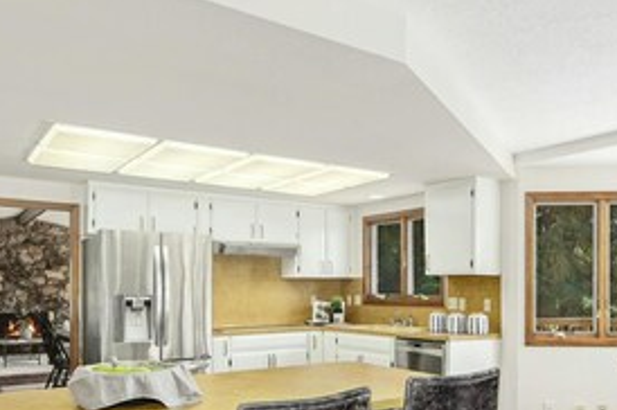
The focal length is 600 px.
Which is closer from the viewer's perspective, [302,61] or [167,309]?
[302,61]

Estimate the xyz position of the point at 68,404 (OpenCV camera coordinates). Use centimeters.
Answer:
(-81, 69, 210)

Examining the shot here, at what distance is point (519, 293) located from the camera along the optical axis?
4971mm

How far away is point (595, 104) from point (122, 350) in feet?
13.1

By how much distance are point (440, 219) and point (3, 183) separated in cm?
359

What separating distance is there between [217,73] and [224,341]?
3565 millimetres

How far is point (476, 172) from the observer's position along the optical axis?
192 inches

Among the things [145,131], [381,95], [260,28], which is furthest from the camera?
[145,131]

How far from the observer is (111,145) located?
165 inches

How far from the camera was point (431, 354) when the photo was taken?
4.92 metres

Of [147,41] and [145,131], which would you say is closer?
[147,41]

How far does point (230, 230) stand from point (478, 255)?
7.76ft

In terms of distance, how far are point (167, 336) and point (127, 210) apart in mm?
1128

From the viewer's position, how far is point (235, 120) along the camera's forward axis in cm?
344

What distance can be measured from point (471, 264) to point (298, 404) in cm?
363

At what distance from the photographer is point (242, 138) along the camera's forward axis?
12.6 ft

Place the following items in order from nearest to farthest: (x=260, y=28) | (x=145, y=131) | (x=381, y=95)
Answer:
(x=260, y=28)
(x=381, y=95)
(x=145, y=131)

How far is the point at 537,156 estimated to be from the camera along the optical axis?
4.85 meters

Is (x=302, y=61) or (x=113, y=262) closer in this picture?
(x=302, y=61)

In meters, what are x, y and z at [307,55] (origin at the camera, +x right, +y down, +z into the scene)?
(0.01, -0.56, 2.44)

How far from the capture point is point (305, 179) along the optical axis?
5.24 meters

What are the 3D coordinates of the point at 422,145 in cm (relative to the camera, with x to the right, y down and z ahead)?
(74, -37, 389)

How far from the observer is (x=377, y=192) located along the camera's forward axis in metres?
5.92
